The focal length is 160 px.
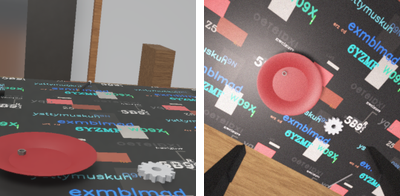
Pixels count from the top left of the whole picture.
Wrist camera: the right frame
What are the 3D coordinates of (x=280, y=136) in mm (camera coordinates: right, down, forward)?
(-56, 100, 421)

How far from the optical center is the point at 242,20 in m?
0.329

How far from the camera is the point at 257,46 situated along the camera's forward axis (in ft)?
1.134

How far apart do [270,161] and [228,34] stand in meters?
1.351

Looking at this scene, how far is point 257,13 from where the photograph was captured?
1.065 feet

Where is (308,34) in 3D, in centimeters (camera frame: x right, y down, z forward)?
(1.3, -13.2, 33.5)

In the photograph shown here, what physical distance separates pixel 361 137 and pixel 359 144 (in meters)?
0.022

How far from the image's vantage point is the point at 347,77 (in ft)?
1.192

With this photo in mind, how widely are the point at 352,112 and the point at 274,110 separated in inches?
7.39

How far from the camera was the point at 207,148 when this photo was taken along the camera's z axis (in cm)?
144.3

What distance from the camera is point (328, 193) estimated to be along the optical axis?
1601 millimetres

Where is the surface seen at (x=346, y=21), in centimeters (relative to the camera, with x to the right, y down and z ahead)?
(9.1, -15.6, 32.4)

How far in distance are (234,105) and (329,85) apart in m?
0.230

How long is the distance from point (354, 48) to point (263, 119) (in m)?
0.270

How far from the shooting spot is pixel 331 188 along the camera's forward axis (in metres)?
0.480

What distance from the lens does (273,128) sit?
41.4 centimetres

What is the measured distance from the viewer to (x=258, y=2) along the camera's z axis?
0.318 m
